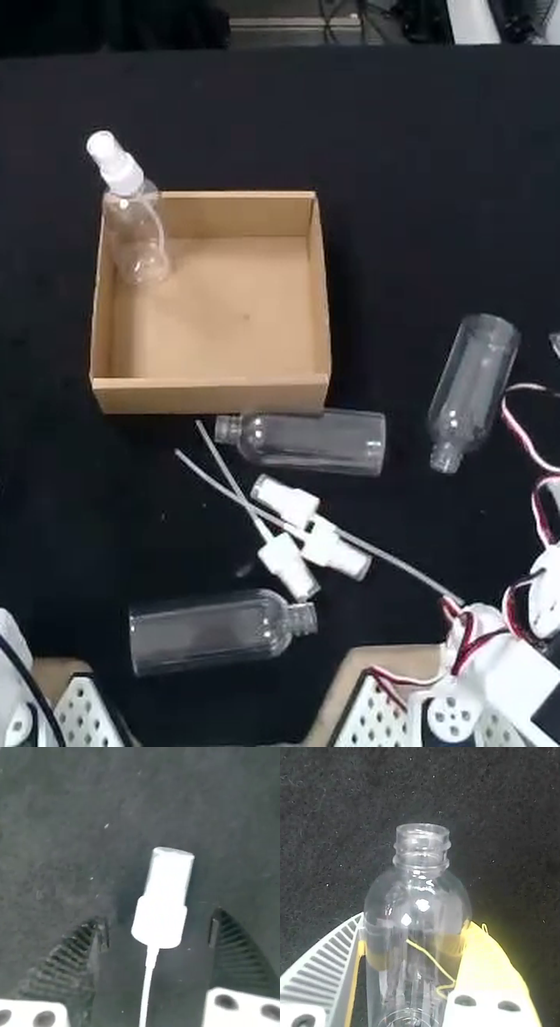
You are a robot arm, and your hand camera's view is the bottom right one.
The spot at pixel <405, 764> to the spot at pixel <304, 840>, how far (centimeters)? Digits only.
7
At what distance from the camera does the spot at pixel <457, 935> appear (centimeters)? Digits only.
11
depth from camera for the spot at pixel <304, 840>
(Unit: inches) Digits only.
5
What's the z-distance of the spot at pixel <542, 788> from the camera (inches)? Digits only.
6
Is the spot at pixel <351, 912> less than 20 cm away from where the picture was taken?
Yes.
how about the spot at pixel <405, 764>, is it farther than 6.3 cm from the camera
Yes.
